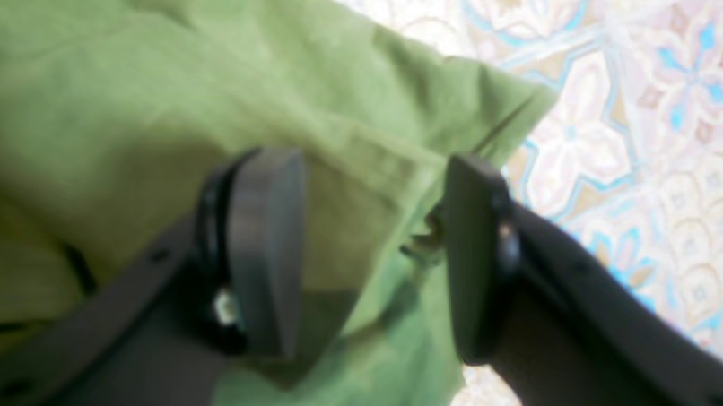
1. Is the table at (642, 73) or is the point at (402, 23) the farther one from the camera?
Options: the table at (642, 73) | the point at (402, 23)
the table at (642, 73)
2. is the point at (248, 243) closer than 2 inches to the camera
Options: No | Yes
No
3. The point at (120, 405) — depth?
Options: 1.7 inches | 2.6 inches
2.6 inches
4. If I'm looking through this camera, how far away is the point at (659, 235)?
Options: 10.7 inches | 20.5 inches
10.7 inches
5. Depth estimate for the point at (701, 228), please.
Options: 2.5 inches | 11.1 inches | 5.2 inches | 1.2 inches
11.1 inches
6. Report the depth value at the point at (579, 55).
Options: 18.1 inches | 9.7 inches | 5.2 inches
9.7 inches
